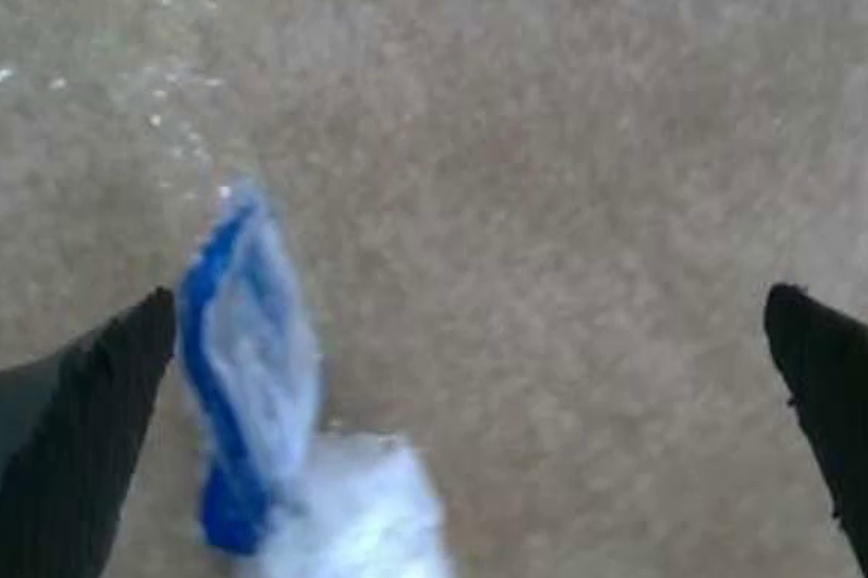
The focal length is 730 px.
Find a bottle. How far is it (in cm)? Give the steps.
Location: (324, 544)
Edges: (204, 535), (425, 465)
Span in the image = √((425 − 204)² + (535 − 465)²) = 232 px
Actual span ≈ 6.6 cm
Depth = focal length × actual span / span in the image = 730 × 6.6 / 232 = 20.8 cm
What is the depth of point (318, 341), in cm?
26.9
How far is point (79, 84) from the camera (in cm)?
28.8
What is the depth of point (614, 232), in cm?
32.4
